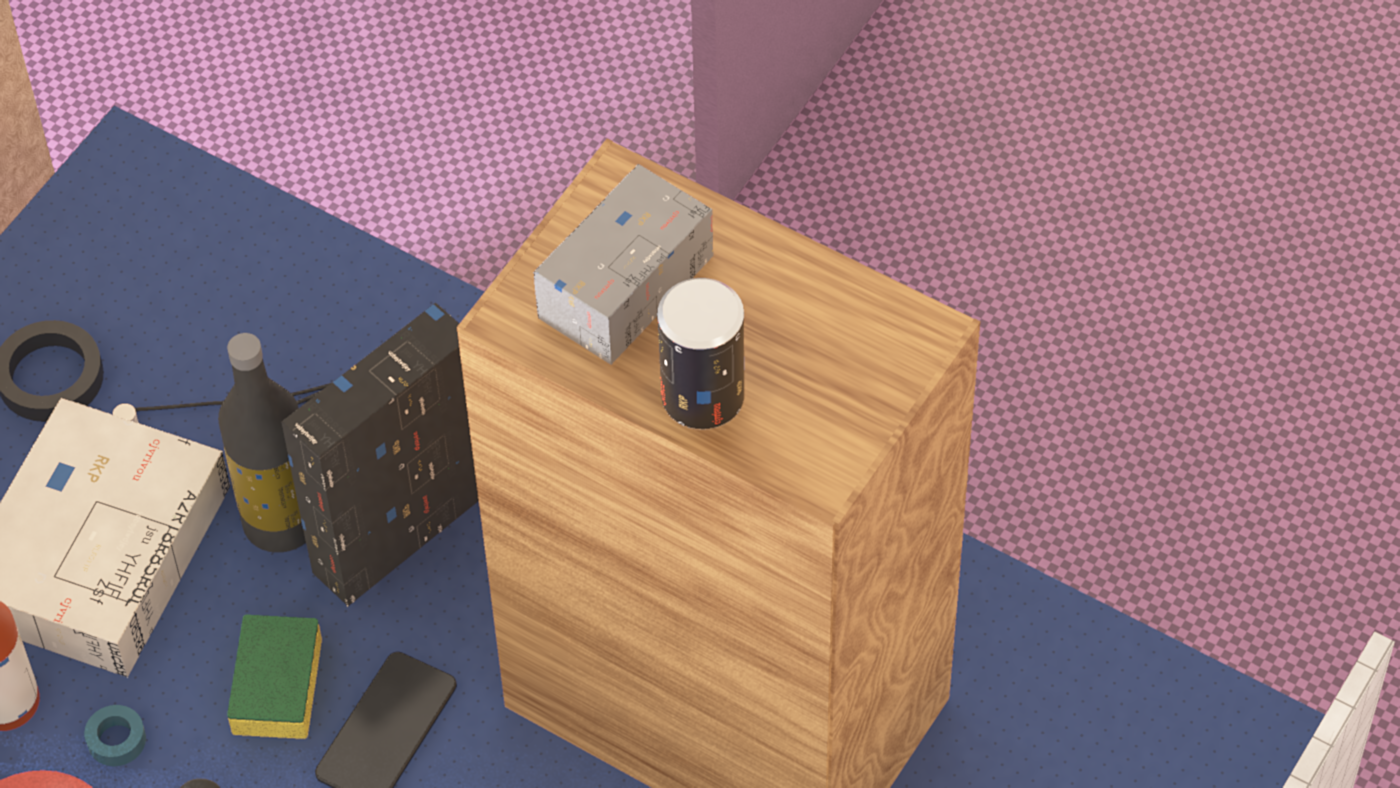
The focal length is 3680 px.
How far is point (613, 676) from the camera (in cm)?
329.5
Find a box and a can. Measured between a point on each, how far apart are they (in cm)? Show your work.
Box: at (103, 532), depth ≈ 352.2 cm
Can: at (701, 353), depth ≈ 281.1 cm
Gap across the image ≈ 59.4 cm
Depth gap = 352.2 - 281.1 = 71.1 cm
Total distance = sqrt(gap across the image^2 + depth gap^2) = sqrt(59.4^2 + 71.1^2) = 92.6 cm
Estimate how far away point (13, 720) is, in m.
3.467
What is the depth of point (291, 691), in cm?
345.5
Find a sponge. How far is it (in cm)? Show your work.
Location: (274, 676)
Opposite edges: (265, 736), (283, 617)
Size in the image = sqrt((283 - 265)^2 + (736 - 617)^2) = 120 px
Actual size ≈ 11.7 cm
Distance = focal length * actual size / size in the image = 3680 * 11.7 / 120 = 358.8 cm
